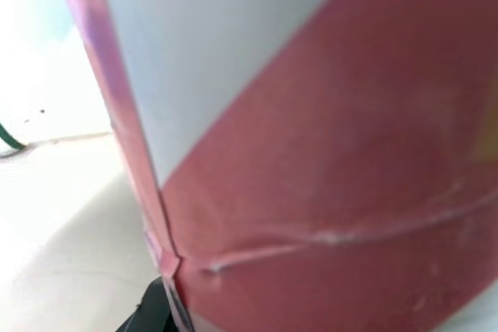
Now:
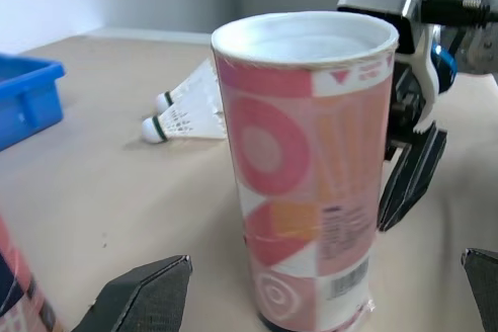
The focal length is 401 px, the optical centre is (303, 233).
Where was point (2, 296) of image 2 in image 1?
out of view
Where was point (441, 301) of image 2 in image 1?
out of view
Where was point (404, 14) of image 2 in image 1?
out of view
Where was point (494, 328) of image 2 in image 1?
on the gripper
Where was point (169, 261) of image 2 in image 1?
on the gripper
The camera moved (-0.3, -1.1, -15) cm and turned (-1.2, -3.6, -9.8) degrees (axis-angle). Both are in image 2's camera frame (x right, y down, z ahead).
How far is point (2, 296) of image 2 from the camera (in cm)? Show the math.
In image 1: out of view, so can't triangulate
Depth ≈ 15.9 cm
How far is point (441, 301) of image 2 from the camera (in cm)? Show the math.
In image 1: out of view, so can't triangulate
Depth ≈ 22.7 cm
